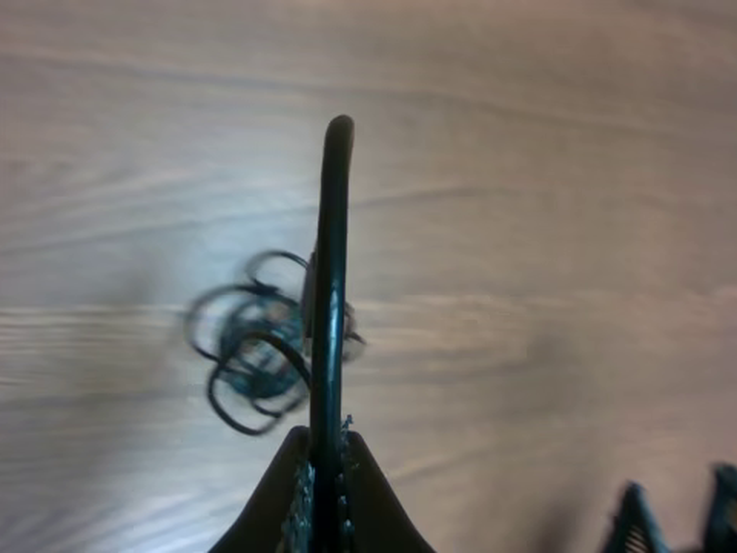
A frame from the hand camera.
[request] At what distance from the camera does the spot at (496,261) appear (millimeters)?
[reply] 561 mm
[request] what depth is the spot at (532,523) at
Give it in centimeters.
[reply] 56.1 cm
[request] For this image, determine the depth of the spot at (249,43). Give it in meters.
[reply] 0.468 m
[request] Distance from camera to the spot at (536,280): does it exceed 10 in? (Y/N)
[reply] Y
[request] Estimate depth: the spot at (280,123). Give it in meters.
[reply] 0.475 m
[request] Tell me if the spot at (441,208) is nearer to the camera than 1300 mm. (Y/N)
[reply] Y
